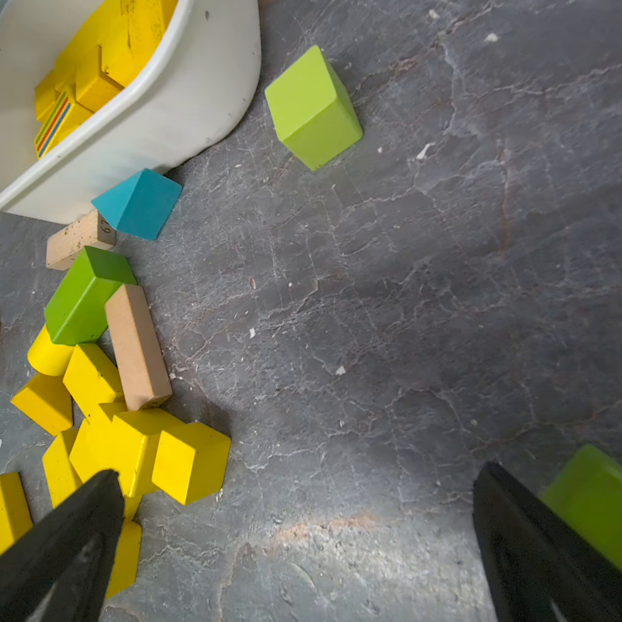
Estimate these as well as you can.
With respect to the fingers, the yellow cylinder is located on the left.
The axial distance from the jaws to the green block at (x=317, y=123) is 10.4cm.
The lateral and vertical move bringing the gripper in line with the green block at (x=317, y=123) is 0.9cm right and 8.1cm up.
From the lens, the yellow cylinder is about 24.9cm away.
